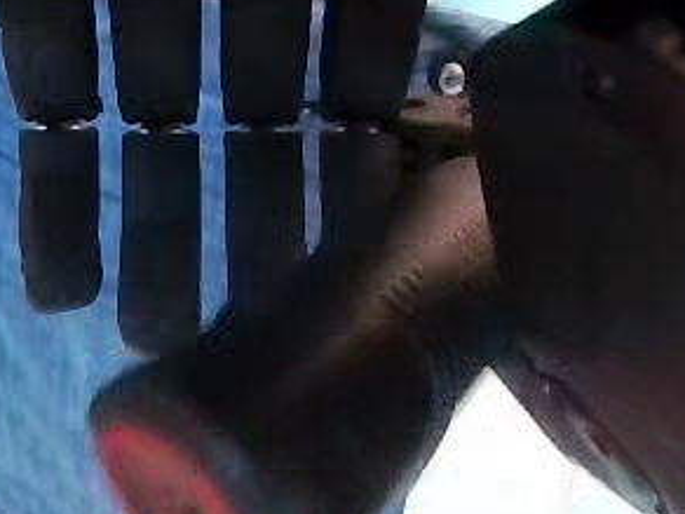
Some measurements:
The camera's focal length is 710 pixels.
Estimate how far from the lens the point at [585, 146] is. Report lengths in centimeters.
Its depth is about 6.9 cm.
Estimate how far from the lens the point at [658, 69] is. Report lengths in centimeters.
Its depth is about 6.0 cm.
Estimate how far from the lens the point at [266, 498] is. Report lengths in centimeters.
Its depth is about 8.6 cm.
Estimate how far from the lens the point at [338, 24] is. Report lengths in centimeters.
Its depth is about 11.0 cm.
